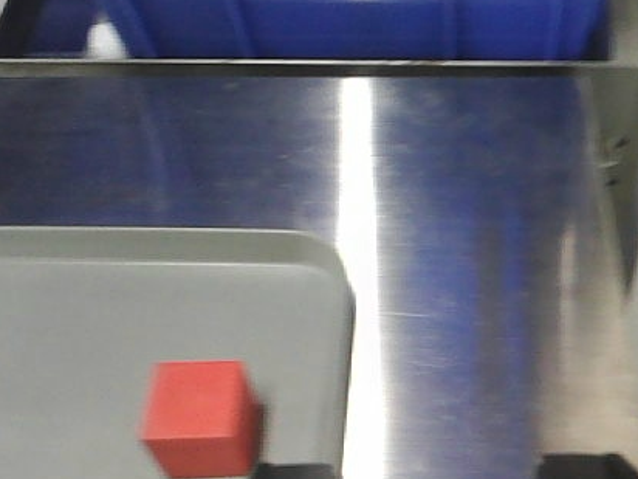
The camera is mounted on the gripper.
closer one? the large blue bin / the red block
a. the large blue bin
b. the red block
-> b
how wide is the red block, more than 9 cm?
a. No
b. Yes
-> a
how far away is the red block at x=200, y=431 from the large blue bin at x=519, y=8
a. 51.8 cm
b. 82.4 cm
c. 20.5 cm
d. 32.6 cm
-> d
